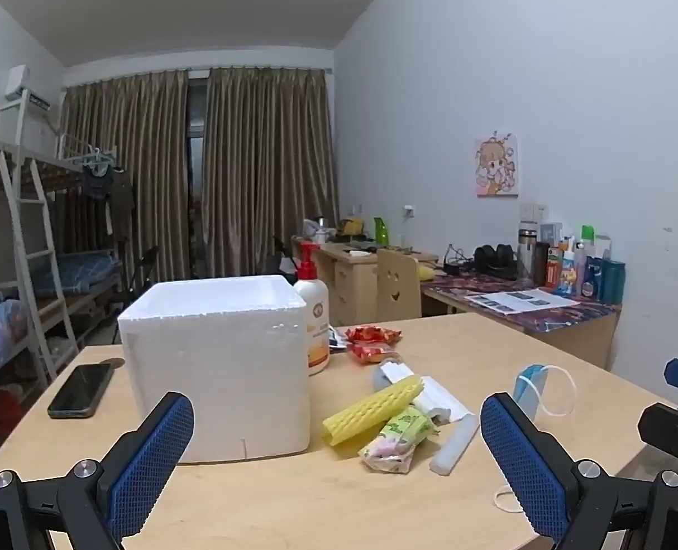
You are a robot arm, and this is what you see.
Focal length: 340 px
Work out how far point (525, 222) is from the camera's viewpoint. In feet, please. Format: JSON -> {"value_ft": 4.4}
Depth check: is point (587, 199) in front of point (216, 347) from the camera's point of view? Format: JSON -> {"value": false}
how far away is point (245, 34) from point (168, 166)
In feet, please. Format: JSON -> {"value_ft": 5.6}
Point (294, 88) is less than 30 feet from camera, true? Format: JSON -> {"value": true}
